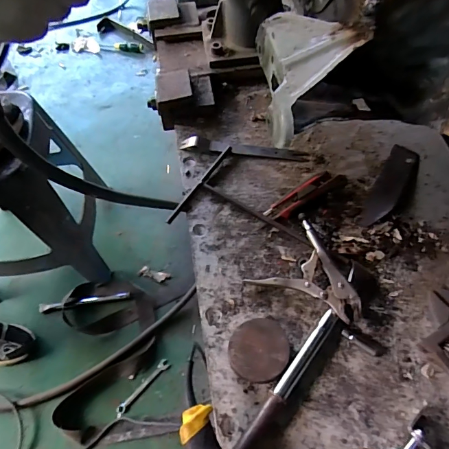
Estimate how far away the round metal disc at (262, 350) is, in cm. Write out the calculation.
Edges: (258, 318), (258, 383)
Physical size across the view ≈ 9.0 cm
Apparent size = 383 − 318 = 65 px
Focal length ≈ 390 px
Depth = focal length × physical size ÷ apparent size = 390 × 9.0 ÷ 65 = 54.0 cm
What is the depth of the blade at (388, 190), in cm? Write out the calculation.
Edges: (409, 149), (367, 227)
Physical size across the view ≈ 15.3 cm
Apparent size = √((409 − 367)² + (227 − 149)²) = 89 px
Depth = focal length × physical size ÷ apparent size = 390 × 15.3 ÷ 89 = 67.0 cm
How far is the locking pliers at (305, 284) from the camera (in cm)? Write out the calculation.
Edges: (244, 280), (361, 315)
Physical size across the view ≈ 18.0 cm
Apparent size = √((361 − 244)² + (315 − 280)²) = 122 px
Depth = focal length × physical size ÷ apparent size = 390 × 18.0 ÷ 122 = 57.5 cm
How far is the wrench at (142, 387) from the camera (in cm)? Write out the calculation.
Edges: (168, 360), (116, 413)
Physical size across the view ≈ 19.3 cm
Apparent size = √((168 − 116)² + (413 − 360)²) = 74 px
Depth = focal length × physical size ÷ apparent size = 390 × 19.3 ÷ 74 = 101.7 cm
